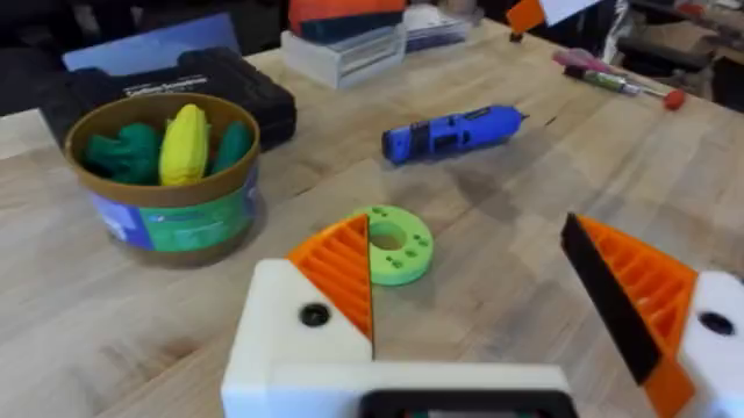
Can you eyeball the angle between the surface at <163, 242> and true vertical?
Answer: 7 deg
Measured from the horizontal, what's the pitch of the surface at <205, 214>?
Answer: 84 deg
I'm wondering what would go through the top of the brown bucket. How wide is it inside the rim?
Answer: 12.9 cm
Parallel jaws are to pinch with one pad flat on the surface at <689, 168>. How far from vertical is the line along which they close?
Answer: 0 deg
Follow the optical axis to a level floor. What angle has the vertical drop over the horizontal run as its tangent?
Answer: 41 deg
